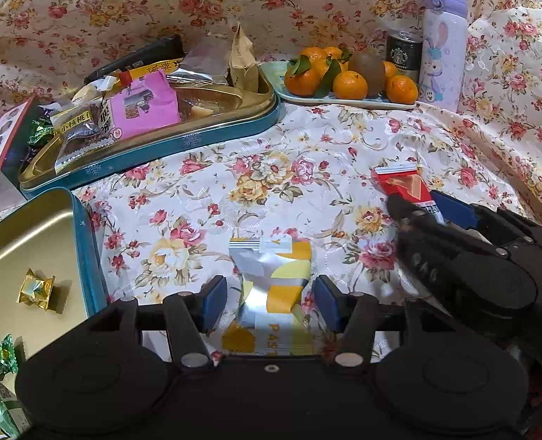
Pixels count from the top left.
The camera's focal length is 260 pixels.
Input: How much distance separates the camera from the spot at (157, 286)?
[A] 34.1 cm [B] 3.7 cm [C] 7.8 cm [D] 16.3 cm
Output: D
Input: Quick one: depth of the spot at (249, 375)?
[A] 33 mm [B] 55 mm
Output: B
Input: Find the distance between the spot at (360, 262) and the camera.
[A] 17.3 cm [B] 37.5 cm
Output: A
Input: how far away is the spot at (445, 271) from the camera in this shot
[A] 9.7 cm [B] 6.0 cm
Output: A
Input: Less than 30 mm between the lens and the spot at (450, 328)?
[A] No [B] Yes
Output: A
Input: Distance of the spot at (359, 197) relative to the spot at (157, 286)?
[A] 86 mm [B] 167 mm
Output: B
